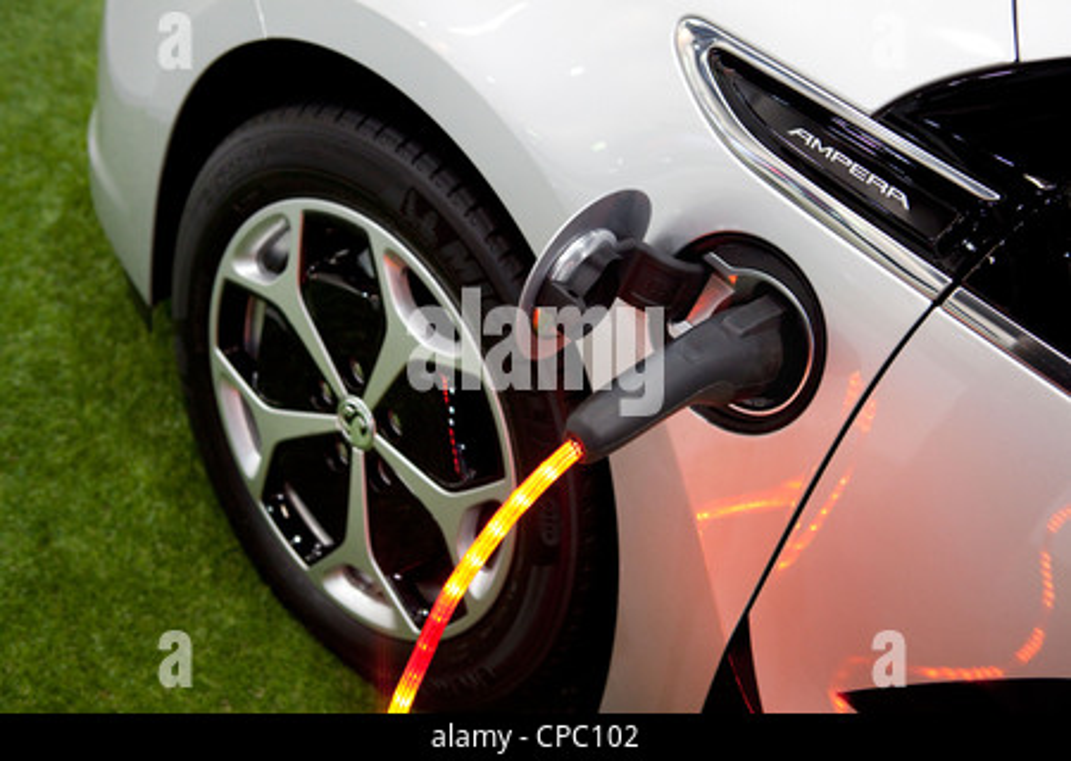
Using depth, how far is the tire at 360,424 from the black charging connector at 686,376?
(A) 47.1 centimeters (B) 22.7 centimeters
A

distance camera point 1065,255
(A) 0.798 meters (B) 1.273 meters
B

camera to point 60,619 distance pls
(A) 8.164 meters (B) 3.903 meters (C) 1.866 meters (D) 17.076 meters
C

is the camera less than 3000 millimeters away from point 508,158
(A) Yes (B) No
A

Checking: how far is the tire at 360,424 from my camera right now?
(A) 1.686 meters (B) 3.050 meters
A

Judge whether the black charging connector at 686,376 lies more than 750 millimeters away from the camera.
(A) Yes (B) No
A

